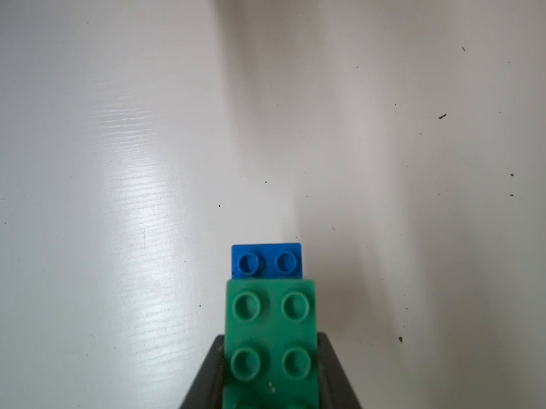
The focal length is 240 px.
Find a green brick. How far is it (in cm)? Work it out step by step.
Location: (272, 388)
Endpoints: (224, 356), (316, 356)
Size in the image = 316 - 224 = 92 px
Physical size ≈ 2.9 cm
Depth = focal length × physical size / size in the image = 240 × 2.9 / 92 = 7.6 cm
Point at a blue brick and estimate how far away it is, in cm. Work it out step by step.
Location: (257, 260)
Endpoints: (231, 261), (301, 260)
Size in the image = √((301 - 231)² + (261 - 260)²) = 70 px
Physical size ≈ 2.7 cm
Depth = focal length × physical size / size in the image = 240 × 2.7 / 70 = 9.3 cm
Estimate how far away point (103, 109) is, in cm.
21.5
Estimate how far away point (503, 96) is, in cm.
22.8
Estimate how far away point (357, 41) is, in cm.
23.0
